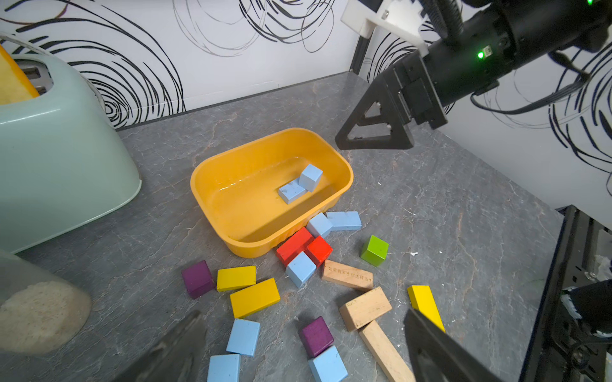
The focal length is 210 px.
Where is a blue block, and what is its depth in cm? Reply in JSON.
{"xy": [245, 329], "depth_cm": 24.2}
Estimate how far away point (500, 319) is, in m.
0.333
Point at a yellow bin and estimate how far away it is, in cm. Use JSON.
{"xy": [239, 179], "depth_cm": 39.2}
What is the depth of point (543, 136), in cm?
52.1
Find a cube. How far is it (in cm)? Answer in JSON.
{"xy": [196, 275], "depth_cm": 26.6}
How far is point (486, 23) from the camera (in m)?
0.171
